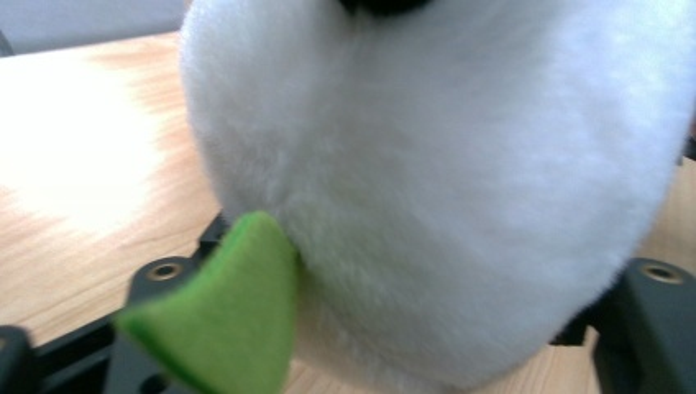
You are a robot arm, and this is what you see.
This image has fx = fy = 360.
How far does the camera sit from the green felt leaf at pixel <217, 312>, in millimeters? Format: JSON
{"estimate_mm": 49}
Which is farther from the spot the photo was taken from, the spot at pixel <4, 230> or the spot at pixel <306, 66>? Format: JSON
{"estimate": "spot at pixel <4, 230>"}
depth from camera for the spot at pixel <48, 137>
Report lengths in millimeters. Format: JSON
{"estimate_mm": 244}
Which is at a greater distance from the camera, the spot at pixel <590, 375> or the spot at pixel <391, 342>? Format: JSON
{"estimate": "spot at pixel <590, 375>"}
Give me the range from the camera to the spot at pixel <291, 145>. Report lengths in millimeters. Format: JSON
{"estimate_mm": 69}
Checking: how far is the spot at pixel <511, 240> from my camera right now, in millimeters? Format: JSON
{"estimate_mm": 57}
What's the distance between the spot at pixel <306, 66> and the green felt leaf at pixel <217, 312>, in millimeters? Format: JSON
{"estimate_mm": 44}
